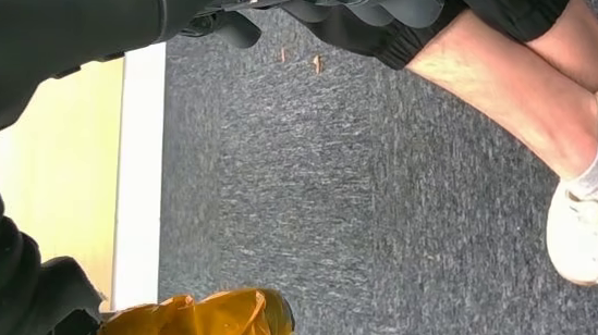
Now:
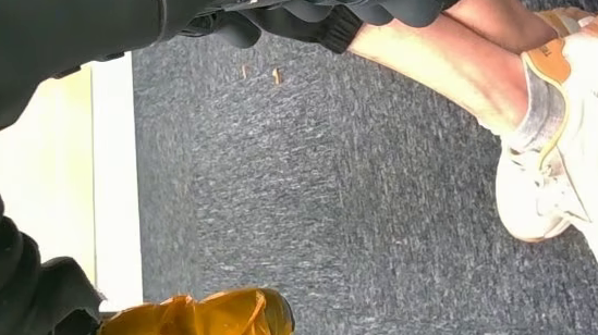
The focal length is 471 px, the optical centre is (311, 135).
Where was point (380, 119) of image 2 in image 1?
[425, 126]
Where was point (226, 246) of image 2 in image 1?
[247, 230]
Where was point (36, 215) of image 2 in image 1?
[64, 175]
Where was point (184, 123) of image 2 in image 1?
[215, 98]
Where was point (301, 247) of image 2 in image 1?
[325, 244]
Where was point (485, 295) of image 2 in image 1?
[519, 328]
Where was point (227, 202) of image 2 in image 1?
[252, 186]
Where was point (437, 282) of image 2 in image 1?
[468, 305]
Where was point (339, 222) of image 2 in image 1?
[368, 226]
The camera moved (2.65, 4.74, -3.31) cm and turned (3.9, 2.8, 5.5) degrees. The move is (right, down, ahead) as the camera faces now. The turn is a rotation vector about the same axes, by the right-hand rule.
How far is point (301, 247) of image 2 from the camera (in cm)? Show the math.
In image 1: (325, 244)
Lens distortion: small
With the camera's turn undone = (325, 244) rotated by (-3.9, -2.8, -5.5) degrees = (314, 277)
Disparity in y = 277 − 247 = 30 px
Pixels from centre = 277 − 135 = 142 px
Depth = (focal length × move down − pixels from centre × move ahead) ÷ disparity = (471 × 4.74 − 142 × (-3.31)) ÷ 30 = (2232.54 − (-470.02)) ÷ 30 = 2702.56 ÷ 30 = 90.1 cm
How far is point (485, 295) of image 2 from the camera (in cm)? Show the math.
In image 1: (519, 328)
Lens distortion: small
With the camera's turn undone = (519, 328) rotated by (-3.9, -2.8, -5.5) degrees = (517, 342)
Disparity in y = 342 − 295 = 47 px
Pixels from centre = 342 − 135 = 207 px
Depth = (focal length × move down − pixels from centre × move ahead) ÷ disparity = (471 × 4.74 − 207 × (-3.31)) ÷ 47 = (2232.54 − (-685.17)) ÷ 47 = 2917.71 ÷ 47 = 62.1 cm
